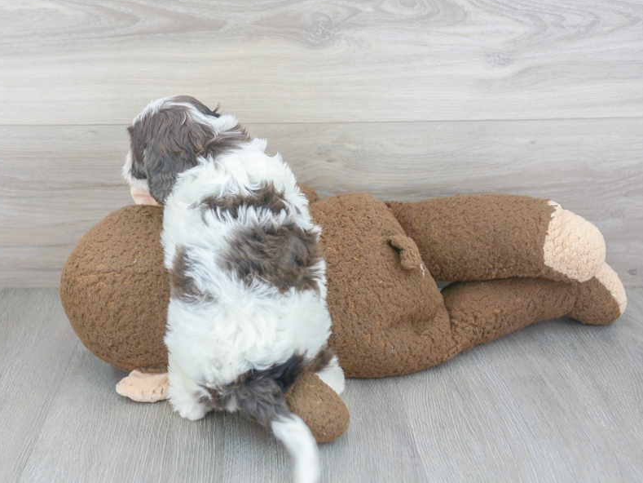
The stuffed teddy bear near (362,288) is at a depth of 76cm.
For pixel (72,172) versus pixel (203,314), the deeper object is pixel (72,172).
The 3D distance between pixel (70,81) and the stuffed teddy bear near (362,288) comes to 41cm.
